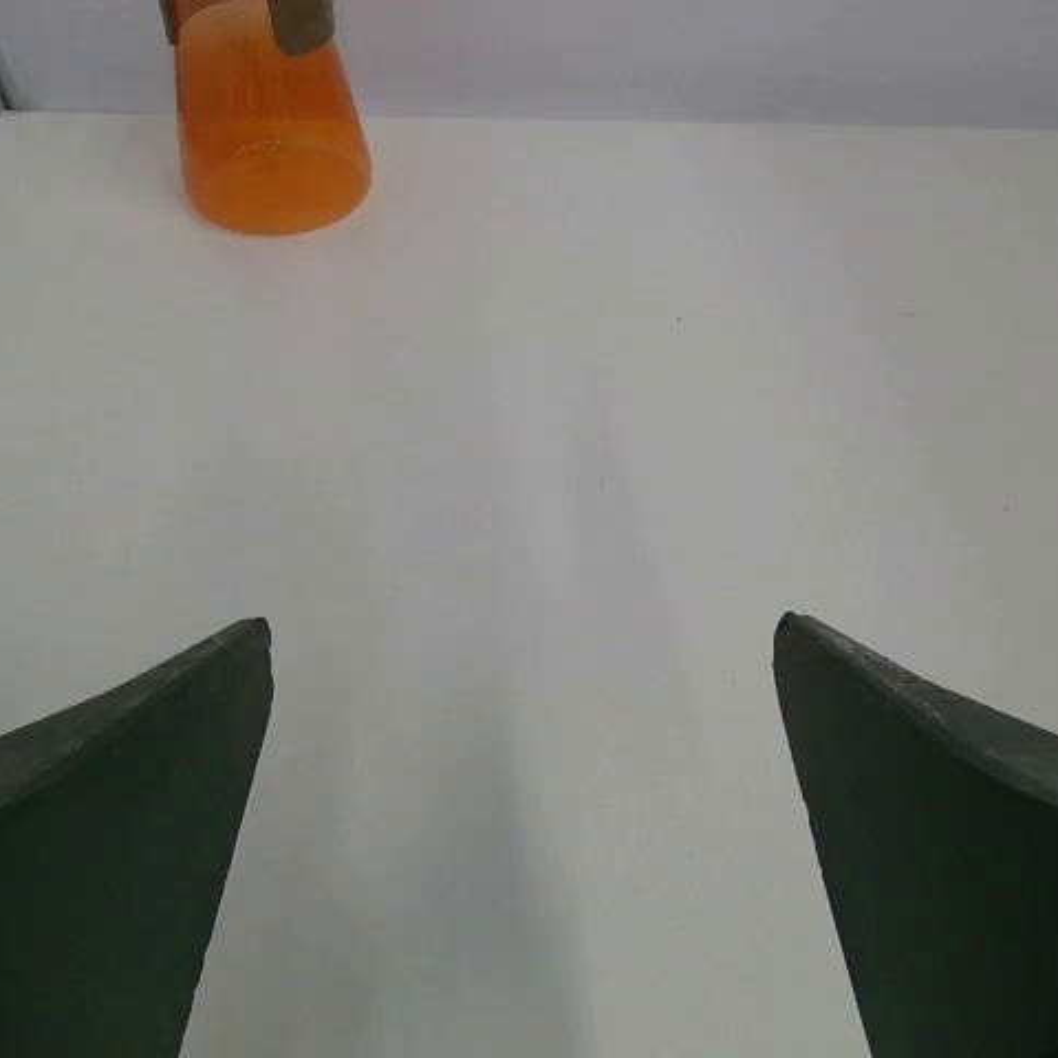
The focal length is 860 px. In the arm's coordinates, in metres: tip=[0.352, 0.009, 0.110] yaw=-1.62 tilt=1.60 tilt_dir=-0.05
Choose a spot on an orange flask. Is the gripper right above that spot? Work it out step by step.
Orange flask: pixel (274, 153)
Spot straight below the gripper: (517, 857)
Error right in the picture ≈ -0.109 m
Error up in the picture ≈ 0.285 m
Picture right, in the arm's axes = (cos(yaw), sin(yaw)) = (cos(-1.62), sin(-1.62)) = (-0.049, -0.999)
Picture up, in the arm's axes = (-sin(yaw), cos(yaw)) = (0.999, -0.049)
Move = error right × picture right + error up × picture up = -0.109 × (-0.049, -0.999) + 0.285 × (0.999, -0.049) = (0.290, 0.095) m
New position = tip + move = (0.352, 0.009) + (0.290, 0.095) = (0.642, 0.104) m
Distance to move = √(0.290² + 0.095²) = 0.305 m
Lined up (within 0.02 m)? 0.305 ≥ 0.02, so no
